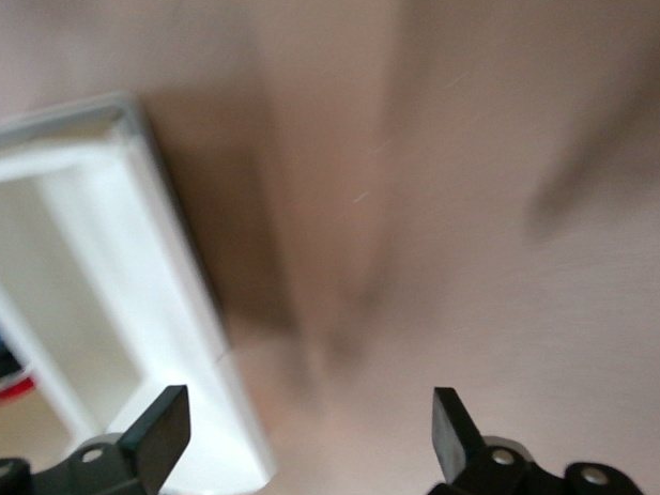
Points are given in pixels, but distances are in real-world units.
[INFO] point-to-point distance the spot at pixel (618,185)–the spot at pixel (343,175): 5.3 inches.
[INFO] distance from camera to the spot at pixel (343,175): 9.5 inches.
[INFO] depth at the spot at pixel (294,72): 9.1 inches.
